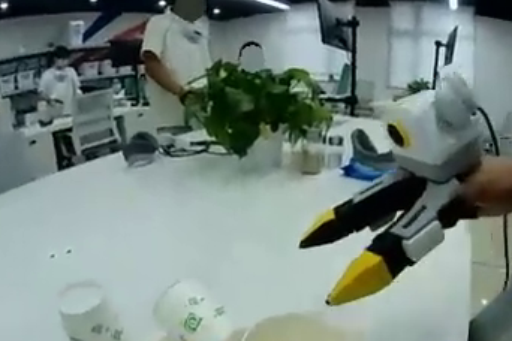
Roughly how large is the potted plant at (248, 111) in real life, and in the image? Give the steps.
Physical size ~ 39.1 cm
Edges: (187, 105), (330, 119)
Size in pixels = sqrt((330 - 187)**2 + (119 - 105)**2) = 144 px
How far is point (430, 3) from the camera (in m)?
4.35
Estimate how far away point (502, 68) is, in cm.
404.3
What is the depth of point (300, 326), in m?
0.22
